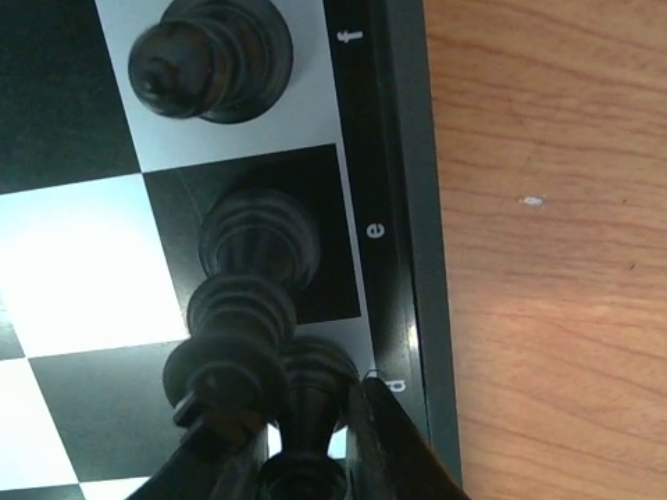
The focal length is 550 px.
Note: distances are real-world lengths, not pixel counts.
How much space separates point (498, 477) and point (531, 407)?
21mm

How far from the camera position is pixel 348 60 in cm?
7.9

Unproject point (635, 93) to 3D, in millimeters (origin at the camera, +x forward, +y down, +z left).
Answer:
(99, -28, -54)

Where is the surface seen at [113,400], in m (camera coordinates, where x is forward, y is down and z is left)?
(0.105, 0.029, 0.043)

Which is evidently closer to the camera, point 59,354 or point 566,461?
point 59,354

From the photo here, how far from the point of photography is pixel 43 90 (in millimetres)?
81

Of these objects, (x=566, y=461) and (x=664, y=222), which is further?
(x=566, y=461)

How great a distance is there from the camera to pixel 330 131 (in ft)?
0.28

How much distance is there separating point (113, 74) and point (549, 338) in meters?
0.10

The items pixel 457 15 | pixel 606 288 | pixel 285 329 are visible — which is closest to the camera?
pixel 285 329

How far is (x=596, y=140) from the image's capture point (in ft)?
0.34

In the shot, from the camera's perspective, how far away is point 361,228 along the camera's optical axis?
0.297ft

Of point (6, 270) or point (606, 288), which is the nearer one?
point (6, 270)

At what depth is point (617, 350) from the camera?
0.399 ft

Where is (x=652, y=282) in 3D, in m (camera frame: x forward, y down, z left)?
(0.115, 0.007, -0.065)

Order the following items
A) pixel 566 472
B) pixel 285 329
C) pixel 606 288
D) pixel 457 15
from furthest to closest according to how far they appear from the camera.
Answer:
pixel 566 472 → pixel 606 288 → pixel 457 15 → pixel 285 329

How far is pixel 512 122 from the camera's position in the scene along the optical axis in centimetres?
10.0

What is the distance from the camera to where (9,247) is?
0.09m

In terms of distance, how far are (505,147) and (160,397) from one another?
3.19 inches

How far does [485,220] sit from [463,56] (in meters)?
0.03

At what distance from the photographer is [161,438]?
109 mm

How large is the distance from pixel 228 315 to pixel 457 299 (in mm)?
66
